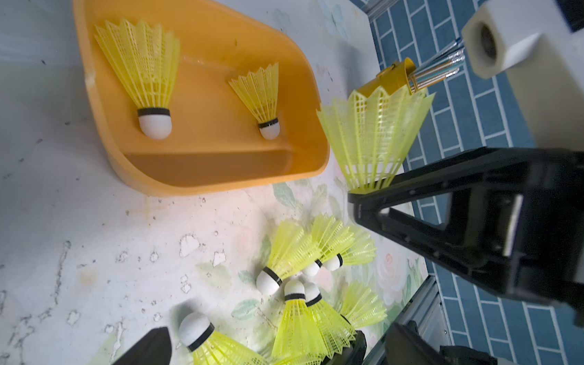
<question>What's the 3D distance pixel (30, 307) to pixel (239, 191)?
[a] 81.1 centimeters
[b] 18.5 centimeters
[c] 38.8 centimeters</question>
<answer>[b]</answer>
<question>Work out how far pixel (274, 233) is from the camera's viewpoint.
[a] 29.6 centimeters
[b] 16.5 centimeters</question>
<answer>[a]</answer>
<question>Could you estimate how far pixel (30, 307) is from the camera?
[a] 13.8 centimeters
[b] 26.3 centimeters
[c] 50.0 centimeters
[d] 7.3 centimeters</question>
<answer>[a]</answer>
